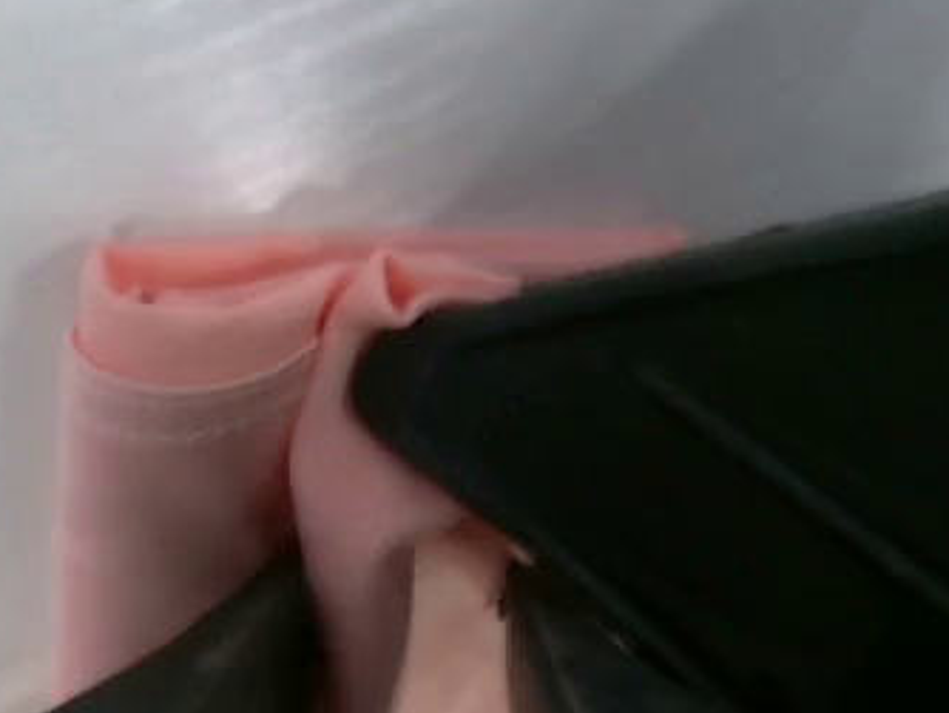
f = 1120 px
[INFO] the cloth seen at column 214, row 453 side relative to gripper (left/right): left
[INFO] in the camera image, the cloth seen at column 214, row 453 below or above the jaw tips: above
